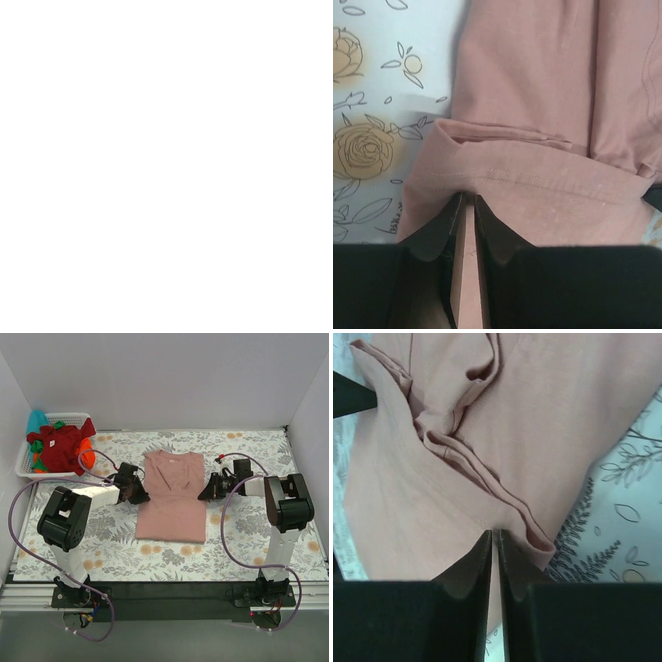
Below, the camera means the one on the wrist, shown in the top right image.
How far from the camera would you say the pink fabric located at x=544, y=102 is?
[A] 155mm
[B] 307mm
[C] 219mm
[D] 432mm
A
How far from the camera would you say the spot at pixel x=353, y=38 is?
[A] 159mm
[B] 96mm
B
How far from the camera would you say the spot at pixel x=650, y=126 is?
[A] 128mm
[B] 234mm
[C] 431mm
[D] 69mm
B
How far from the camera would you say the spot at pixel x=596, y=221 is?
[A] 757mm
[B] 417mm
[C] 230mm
C
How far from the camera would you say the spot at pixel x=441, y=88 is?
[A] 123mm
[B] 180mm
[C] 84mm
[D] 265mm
A
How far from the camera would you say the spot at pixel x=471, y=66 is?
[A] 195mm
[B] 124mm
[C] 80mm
B
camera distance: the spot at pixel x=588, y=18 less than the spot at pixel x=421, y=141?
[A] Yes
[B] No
B
